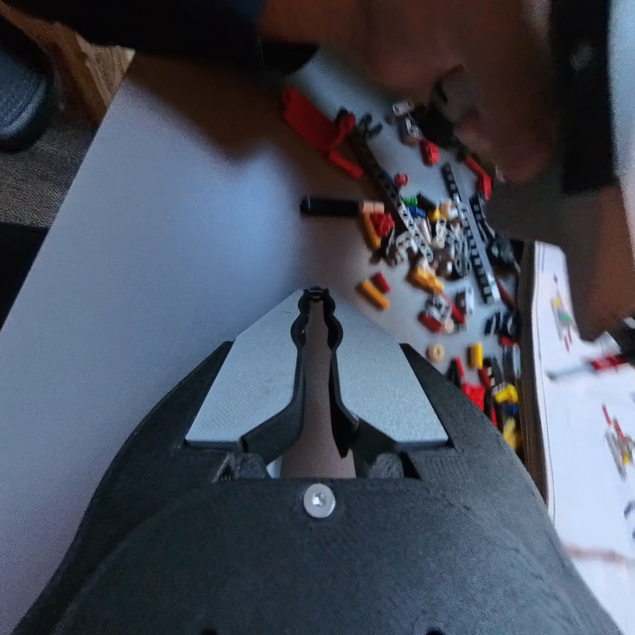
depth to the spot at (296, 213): 6 inches
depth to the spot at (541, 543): 2 inches
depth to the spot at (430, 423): 3 inches
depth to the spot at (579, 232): 3 inches
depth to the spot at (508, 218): 5 inches
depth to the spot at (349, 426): 3 inches
